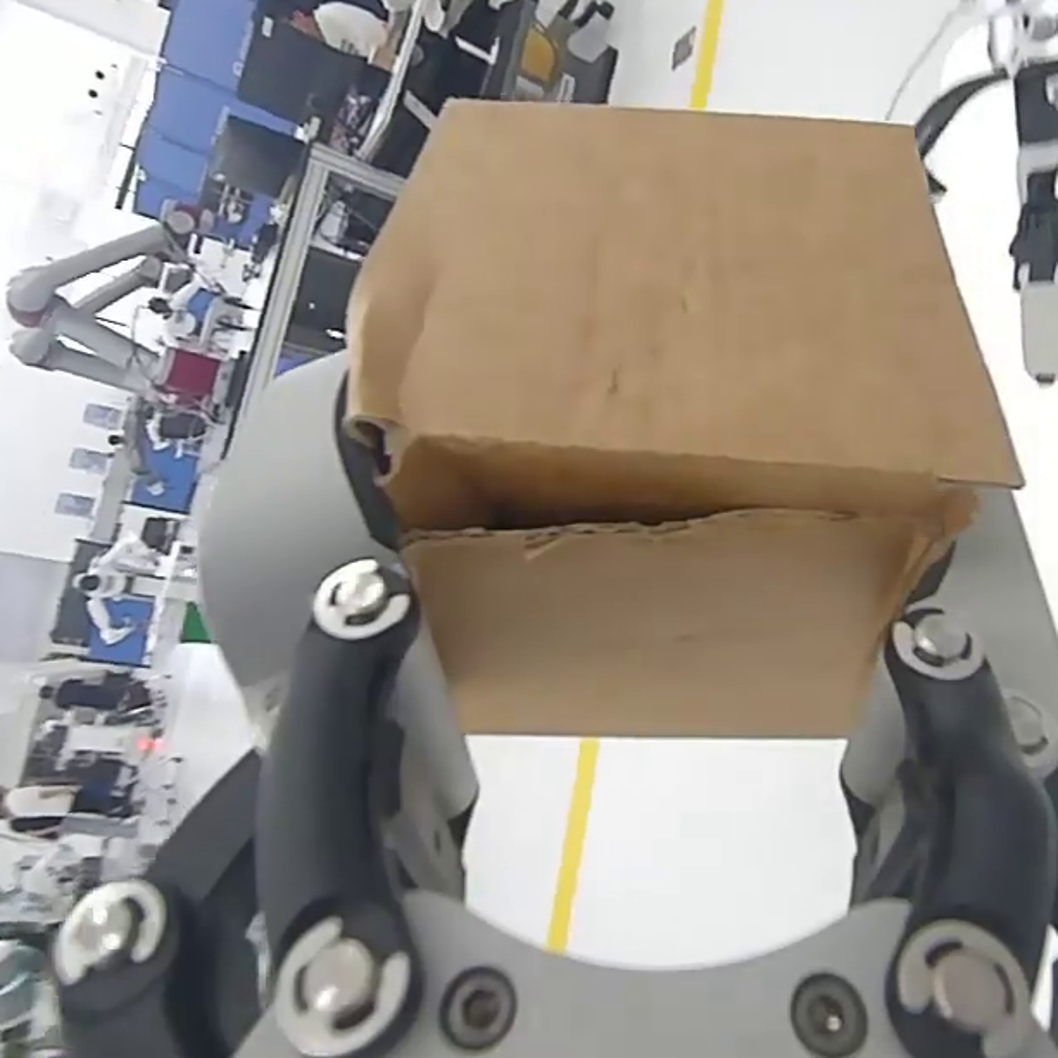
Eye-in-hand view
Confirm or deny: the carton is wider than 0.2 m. no
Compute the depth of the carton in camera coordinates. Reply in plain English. About 0.104 m from the camera.
